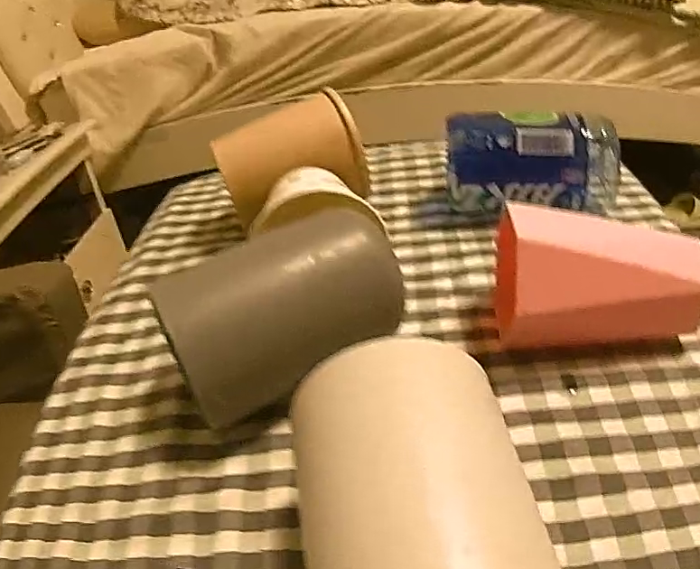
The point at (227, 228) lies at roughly 16.1 in from the camera.
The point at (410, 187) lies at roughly 16.3 in from the camera.
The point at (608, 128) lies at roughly 12.9 in from the camera.
